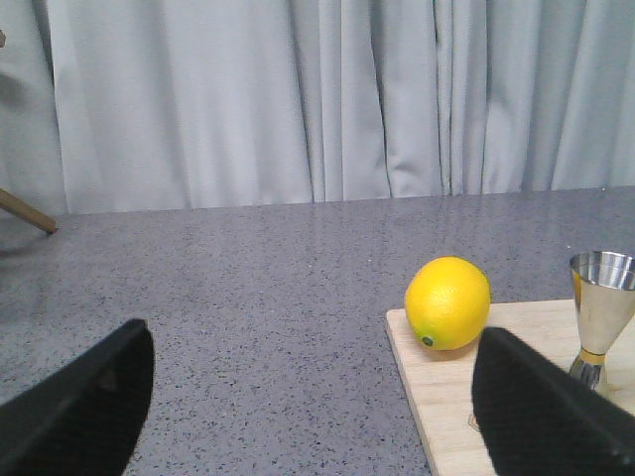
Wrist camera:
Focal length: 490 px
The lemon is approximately 6.8 centimeters in width.
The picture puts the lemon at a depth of 38.0 centimeters.
